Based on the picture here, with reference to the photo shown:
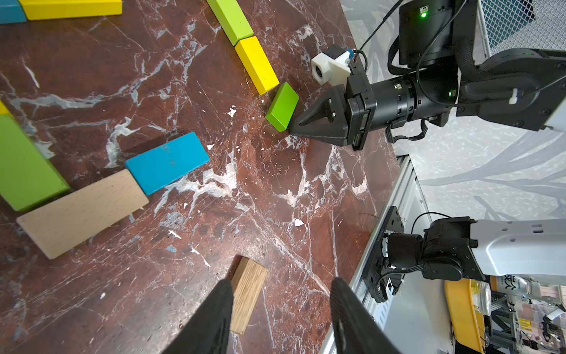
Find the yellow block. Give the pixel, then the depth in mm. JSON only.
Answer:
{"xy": [256, 64], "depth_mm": 247}

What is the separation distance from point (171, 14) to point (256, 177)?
0.180 meters

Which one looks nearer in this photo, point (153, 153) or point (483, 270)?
point (153, 153)

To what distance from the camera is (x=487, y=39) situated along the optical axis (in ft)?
1.100

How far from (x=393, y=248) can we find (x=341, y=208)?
5.62 inches

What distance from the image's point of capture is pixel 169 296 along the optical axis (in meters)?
0.169

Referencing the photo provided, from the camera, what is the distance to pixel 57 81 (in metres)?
0.143

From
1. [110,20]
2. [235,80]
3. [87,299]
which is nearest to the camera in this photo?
[87,299]

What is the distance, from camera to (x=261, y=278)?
21.2 centimetres

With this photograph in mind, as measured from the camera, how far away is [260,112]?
0.851 ft

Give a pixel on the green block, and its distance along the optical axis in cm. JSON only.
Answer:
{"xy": [281, 107], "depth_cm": 26.6}

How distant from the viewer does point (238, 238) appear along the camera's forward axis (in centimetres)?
21.6

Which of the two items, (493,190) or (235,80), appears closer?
(235,80)

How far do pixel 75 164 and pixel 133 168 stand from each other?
36 millimetres

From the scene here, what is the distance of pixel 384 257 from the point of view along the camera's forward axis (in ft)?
1.300

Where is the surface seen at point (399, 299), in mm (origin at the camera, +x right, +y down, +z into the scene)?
(263, 256, 441)

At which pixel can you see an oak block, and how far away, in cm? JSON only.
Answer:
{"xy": [248, 294], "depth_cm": 20.0}

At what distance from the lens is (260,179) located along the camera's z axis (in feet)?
0.805

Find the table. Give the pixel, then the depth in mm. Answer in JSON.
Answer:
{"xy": [306, 189], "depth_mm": 297}

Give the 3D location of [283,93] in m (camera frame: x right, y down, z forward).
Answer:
(0.002, -0.105, 0.270)

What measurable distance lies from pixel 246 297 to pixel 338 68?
29.7 cm
